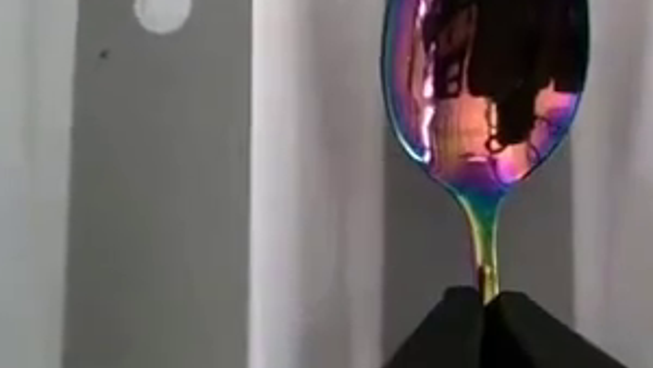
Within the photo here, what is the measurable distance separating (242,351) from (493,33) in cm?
6.9

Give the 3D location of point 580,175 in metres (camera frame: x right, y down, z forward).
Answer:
(0.045, -0.002, 0.120)

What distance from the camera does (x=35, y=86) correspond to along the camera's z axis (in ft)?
0.45

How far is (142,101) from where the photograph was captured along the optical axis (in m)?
0.14

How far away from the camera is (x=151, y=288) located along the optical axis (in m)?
0.13

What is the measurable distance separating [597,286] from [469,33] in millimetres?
49

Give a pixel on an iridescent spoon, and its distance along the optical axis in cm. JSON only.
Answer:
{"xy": [486, 31], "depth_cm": 10.6}

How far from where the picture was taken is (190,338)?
0.425 feet

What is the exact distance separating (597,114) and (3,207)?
0.11 m

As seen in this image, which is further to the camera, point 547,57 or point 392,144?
point 392,144

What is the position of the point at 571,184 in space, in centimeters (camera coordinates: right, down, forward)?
(4.3, 0.0, 12.0)

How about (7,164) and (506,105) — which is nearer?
(506,105)

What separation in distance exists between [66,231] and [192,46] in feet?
0.13

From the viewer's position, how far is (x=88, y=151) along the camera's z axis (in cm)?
13.5

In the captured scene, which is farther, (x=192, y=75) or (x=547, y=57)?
(x=192, y=75)

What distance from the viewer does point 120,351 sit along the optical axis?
13.1 cm

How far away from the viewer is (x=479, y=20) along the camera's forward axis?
4.18 inches

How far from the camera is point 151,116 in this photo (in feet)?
0.44
